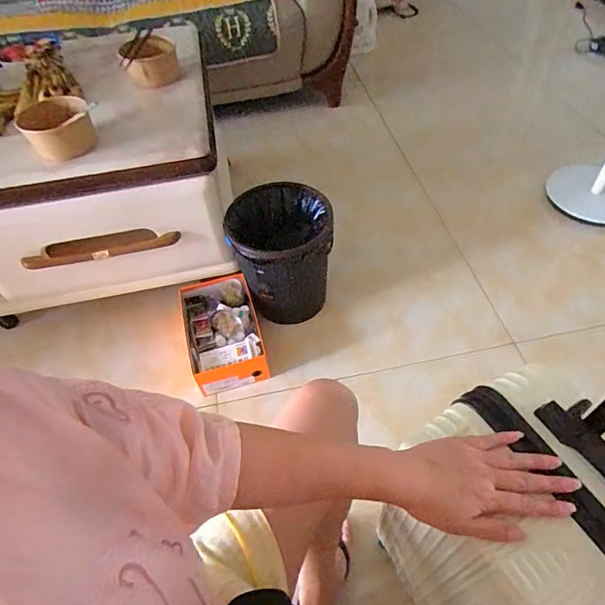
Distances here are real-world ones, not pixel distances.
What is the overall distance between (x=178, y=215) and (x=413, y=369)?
26.76 inches

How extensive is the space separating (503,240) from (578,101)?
2.993 feet

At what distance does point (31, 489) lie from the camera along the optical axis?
0.241 meters

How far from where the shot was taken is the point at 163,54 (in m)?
1.071

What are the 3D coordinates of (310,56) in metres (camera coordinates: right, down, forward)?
(0.032, -0.946, 1.736)

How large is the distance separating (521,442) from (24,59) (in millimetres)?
1253

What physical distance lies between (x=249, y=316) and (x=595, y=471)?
883 millimetres

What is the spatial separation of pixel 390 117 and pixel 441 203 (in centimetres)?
51.4

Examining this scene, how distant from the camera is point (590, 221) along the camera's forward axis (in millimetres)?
1352

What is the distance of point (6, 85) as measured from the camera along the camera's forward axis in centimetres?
102.9

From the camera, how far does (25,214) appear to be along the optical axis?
0.945 m

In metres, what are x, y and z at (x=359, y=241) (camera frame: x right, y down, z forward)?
(0.192, -0.204, 1.485)

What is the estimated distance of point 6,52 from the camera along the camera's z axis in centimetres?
105.7

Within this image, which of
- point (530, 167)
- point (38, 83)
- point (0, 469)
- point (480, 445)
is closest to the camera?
point (0, 469)

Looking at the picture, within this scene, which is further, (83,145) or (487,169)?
(487,169)

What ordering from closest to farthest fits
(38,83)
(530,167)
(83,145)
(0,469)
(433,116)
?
(0,469)
(83,145)
(38,83)
(530,167)
(433,116)

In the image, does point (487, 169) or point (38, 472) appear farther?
point (487, 169)

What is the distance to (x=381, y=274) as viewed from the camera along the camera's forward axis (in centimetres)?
136.5

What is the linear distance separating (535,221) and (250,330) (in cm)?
101.0

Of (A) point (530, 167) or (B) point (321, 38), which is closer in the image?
(A) point (530, 167)

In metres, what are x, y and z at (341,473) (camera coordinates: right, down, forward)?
(0.039, 0.167, 0.429)

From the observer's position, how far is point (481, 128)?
1.787m

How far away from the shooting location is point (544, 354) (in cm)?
107.0
